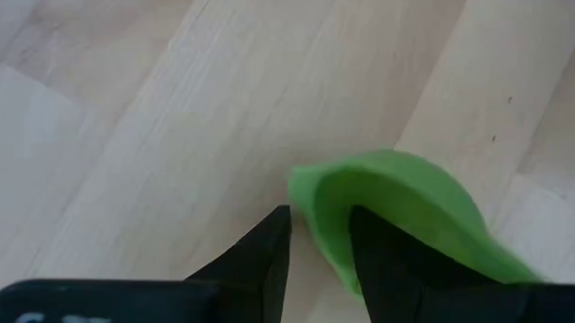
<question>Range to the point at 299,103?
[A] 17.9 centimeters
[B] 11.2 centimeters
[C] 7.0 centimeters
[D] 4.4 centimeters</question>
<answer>[B] 11.2 centimeters</answer>
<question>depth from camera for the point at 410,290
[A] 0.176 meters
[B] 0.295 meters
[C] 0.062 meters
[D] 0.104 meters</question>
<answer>[C] 0.062 meters</answer>
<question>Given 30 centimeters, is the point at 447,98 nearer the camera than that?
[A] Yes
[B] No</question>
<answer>[A] Yes</answer>
